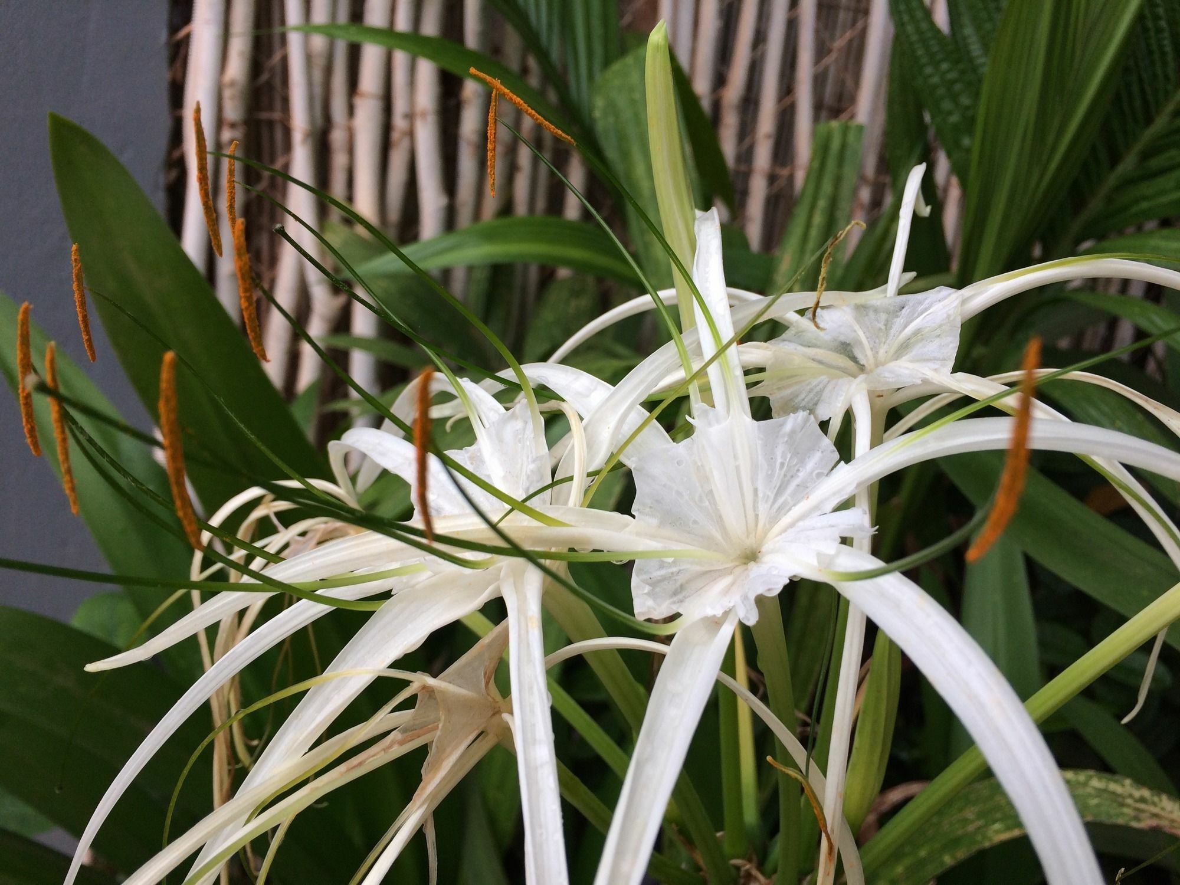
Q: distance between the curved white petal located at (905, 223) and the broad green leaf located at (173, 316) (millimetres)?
approx. 200 millimetres
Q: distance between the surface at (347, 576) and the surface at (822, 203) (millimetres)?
approx. 293 millimetres
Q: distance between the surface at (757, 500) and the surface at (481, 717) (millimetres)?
approx. 61 millimetres
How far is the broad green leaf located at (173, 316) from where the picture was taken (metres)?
approx. 0.295 metres
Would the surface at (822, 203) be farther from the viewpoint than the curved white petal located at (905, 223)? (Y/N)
Y
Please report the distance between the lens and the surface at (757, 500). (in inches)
approx. 7.0 inches
